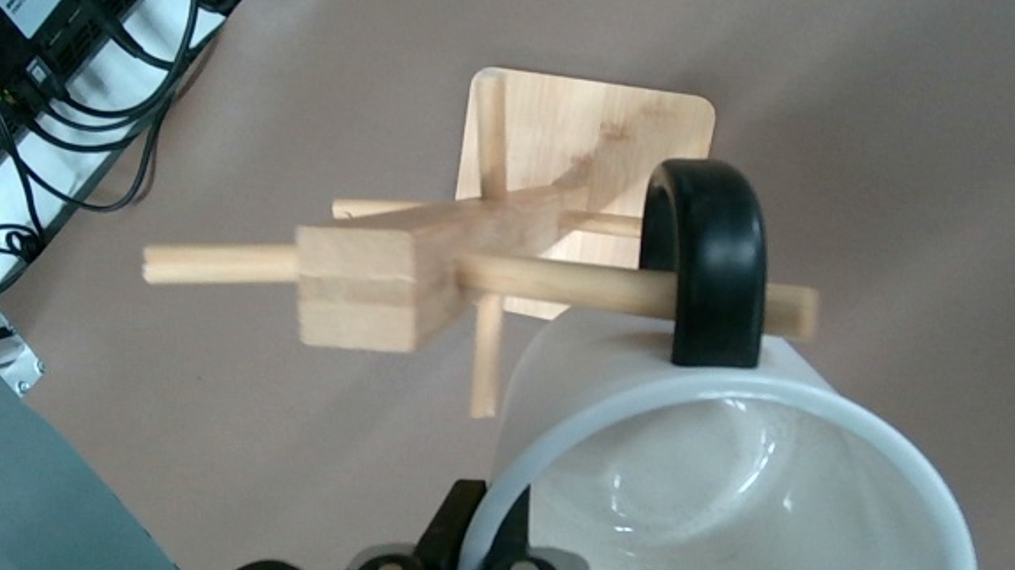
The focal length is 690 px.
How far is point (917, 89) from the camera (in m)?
0.414
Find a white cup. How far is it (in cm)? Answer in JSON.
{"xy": [745, 484], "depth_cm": 19.8}
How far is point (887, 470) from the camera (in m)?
0.142
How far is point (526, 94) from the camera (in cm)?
45.2
